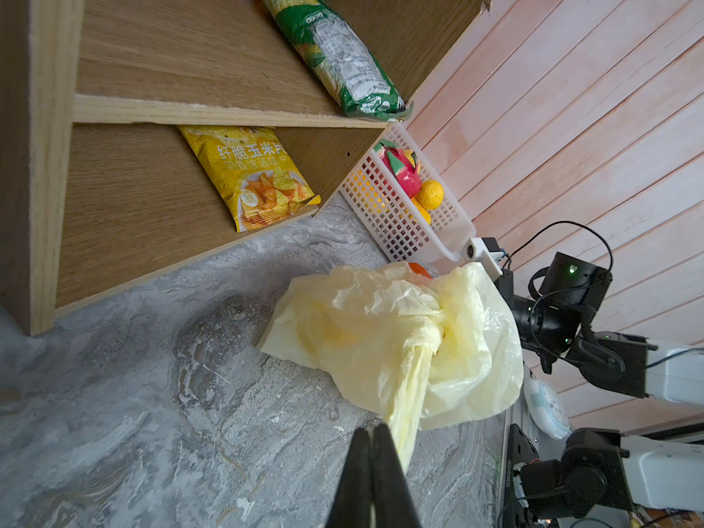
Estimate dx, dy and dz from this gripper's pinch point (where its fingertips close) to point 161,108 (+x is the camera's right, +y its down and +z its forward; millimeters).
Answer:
(-86, -115, 40)

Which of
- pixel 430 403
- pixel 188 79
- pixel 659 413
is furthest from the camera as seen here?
pixel 659 413

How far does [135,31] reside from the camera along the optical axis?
0.470ft

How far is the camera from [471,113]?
59.2 cm

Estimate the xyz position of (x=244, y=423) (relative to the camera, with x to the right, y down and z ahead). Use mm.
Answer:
(-87, 122, 244)

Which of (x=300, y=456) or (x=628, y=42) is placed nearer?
(x=300, y=456)

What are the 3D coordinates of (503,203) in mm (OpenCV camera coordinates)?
(323, -119, 609)

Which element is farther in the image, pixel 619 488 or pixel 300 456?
pixel 619 488

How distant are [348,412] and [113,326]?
0.216 meters

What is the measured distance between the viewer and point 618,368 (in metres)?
0.322

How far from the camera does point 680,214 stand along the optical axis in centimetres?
47.7

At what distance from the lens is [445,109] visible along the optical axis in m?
0.613

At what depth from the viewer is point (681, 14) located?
16.58 inches

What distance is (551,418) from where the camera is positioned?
53.1 cm

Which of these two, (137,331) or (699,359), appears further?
(699,359)

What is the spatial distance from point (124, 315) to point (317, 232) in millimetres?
247

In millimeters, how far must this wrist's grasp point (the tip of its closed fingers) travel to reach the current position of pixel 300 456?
200

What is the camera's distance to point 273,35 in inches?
9.65

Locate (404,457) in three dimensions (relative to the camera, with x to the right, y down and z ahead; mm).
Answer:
(29, 99, 156)

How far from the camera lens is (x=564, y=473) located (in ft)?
1.148

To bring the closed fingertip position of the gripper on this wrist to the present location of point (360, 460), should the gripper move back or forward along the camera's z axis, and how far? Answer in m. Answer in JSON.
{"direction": "back", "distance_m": 0.018}

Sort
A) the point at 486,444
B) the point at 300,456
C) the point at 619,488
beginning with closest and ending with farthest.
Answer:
the point at 300,456 < the point at 619,488 < the point at 486,444

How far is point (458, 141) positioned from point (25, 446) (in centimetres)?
69.3

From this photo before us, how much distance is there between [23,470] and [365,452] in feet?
0.692

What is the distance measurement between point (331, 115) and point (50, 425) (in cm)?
26.4

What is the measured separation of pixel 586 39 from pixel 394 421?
652 millimetres

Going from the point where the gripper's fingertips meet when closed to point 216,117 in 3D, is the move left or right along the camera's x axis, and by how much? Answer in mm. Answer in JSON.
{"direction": "left", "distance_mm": 73}
